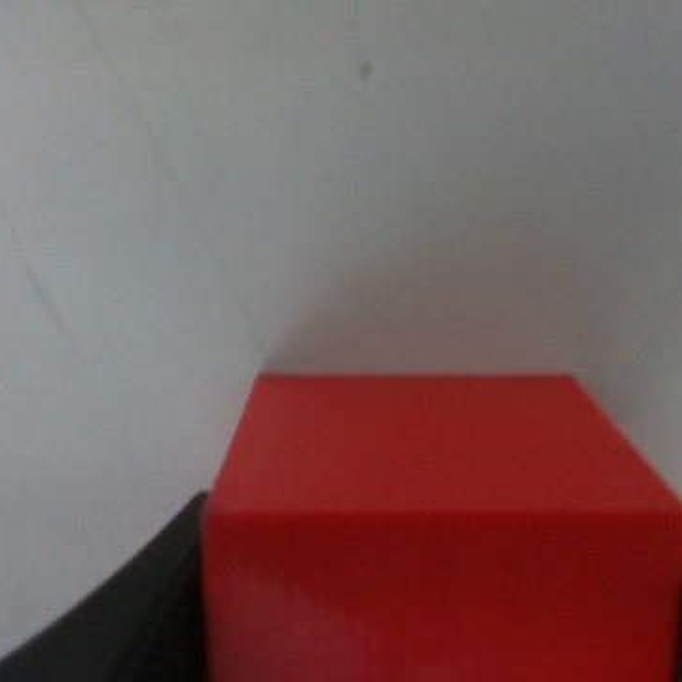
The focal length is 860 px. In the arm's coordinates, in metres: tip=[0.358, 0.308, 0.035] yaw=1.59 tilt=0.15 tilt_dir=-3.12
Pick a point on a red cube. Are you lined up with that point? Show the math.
Red cube: at (442, 502)
Spot straight below the gripper: (423, 567)
Error right in the picture ~ 0.001 m
Error up in the picture ~ 0.017 m
Picture right, in the arm's axes = (cos(yaw), sin(yaw)) = (cos(1.59), sin(1.59)) = (-0.019, 1.000)
Picture up, in the arm's axes = (-sin(yaw), cos(yaw)) = (-1.000, -0.019)
Move = error right * picture right + error up * picture up = 0.001 * (-0.019, 1.000) + 0.017 * (-1.000, -0.019) = (-0.017, 0.001) m
Goal = tip + move = (0.358, 0.308) + (-0.017, 0.001) = (0.341, 0.309) m
Length of the move = sqrt((-0.017)**2 + 0.001**2) = 0.017 m
Lined up (within 0.02 m)? 0.017 < 0.02, so yes
